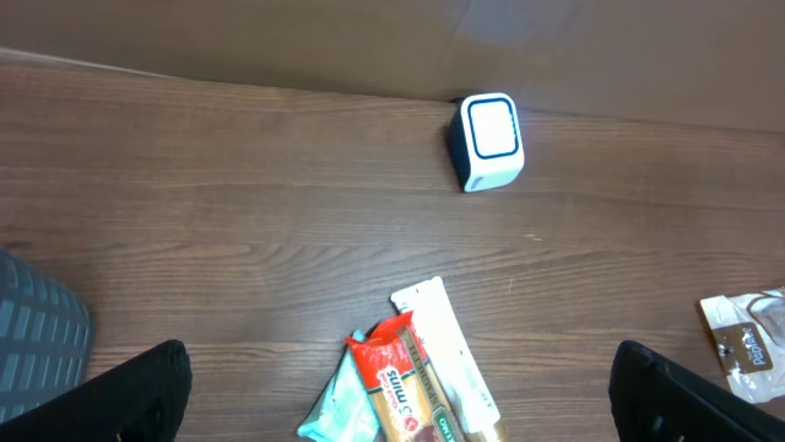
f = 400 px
Question: From the tips of the fingers, how far forward along the approach axis is the grey ribbed bin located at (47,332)?
Answer: 205 millimeters

Question: How far is the orange-ended snack packet from the tool's pointing line, up or down, in the wrist camera image?
Answer: 304 millimeters down

Question: Is the gripper going to be short of the orange-ended snack packet even after moving 500 millimeters in the direction it points? Return a boolean.
Answer: false

Question: Side offset from my fingertips to the orange-ended snack packet?
Answer: 14 millimeters to the right

